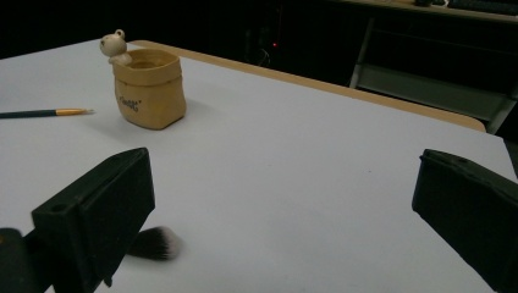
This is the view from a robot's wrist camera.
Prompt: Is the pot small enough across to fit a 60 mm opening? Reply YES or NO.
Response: NO

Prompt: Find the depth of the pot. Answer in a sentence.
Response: The z-distance from the camera to the pot is 291 mm.

